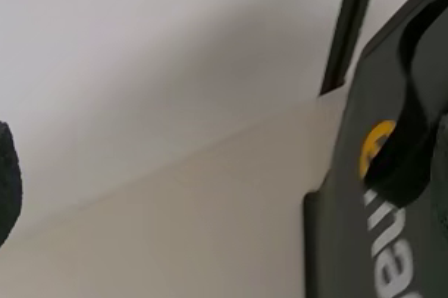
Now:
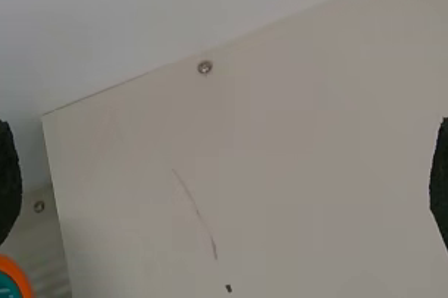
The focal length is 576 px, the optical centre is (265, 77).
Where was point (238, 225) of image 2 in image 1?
out of view
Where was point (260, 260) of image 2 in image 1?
out of view
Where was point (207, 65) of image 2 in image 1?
out of view
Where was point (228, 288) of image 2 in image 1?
out of view
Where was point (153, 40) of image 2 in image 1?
out of view
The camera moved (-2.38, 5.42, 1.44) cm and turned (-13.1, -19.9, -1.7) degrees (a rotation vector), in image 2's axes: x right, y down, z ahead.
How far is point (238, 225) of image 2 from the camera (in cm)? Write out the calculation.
In image 1: out of view, so can't triangulate
Depth ≈ 48.2 cm
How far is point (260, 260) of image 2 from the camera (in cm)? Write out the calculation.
In image 1: out of view, so can't triangulate
Depth ≈ 46.6 cm
